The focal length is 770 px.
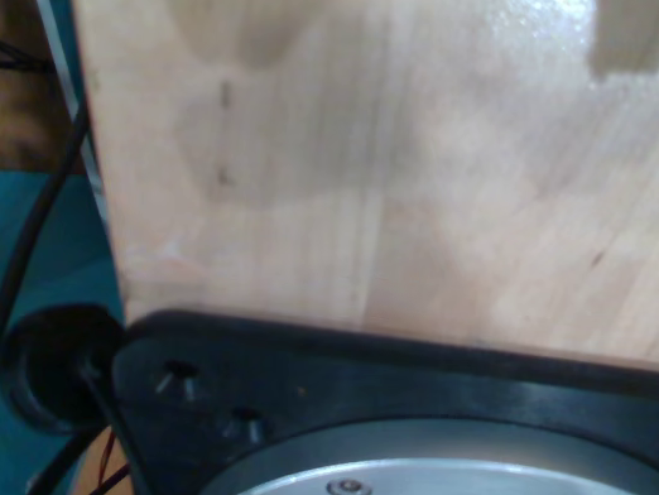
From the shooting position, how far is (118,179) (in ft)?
0.368

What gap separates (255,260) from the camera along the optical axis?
121mm

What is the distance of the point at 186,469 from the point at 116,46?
89mm

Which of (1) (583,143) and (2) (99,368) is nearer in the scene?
(1) (583,143)

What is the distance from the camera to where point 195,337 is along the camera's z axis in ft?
0.416

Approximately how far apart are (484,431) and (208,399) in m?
0.049

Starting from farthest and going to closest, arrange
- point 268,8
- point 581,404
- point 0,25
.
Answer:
point 0,25 → point 581,404 → point 268,8

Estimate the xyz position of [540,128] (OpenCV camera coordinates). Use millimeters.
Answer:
(27, -15, 100)

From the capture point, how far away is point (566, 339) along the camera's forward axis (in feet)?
0.413

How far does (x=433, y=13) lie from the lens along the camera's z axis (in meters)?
0.091

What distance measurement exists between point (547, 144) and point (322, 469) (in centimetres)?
7.3

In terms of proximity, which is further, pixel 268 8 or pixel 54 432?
pixel 54 432

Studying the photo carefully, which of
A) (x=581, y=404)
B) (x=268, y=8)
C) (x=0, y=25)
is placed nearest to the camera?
(x=268, y=8)

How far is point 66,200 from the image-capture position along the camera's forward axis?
1096 millimetres

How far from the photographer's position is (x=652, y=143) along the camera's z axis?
0.100 metres

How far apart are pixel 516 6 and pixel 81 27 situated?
2.07 inches

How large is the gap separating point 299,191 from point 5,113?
112.2 cm

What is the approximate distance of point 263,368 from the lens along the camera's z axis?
0.131m

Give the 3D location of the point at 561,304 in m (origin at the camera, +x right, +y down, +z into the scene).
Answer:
(0.037, 0.009, 0.121)

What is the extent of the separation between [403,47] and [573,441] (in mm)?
82

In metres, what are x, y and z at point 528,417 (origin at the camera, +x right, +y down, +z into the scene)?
(0.035, 0.030, 0.133)

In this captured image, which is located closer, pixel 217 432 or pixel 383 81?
pixel 383 81

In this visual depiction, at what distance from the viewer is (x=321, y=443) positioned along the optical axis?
0.461 ft
